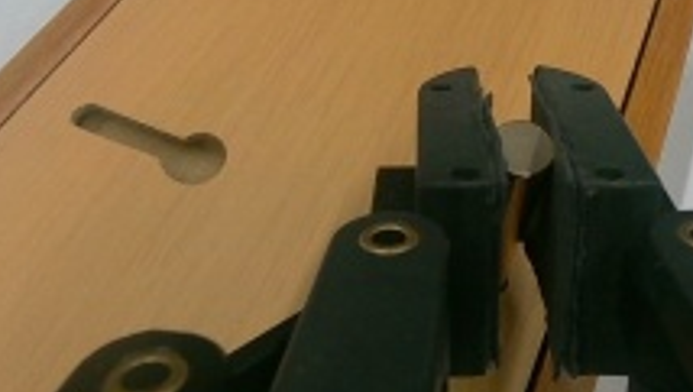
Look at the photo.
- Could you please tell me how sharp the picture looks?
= The picture is rather soft and slightly blurry, without much fine detail.
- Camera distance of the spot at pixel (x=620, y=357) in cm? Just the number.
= 8.4
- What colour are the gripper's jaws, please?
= Black, or very dark grey
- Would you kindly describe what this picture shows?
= A gripper holds a small cylindrical object between its two jaws above a wood-grained surface that has a keyhole-shaped recess cut into it.
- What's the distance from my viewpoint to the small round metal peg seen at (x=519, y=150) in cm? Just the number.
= 9.3
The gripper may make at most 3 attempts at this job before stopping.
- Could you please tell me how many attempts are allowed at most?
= At most 3 attempts are allowed.
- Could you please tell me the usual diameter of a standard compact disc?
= About 12 centimetres
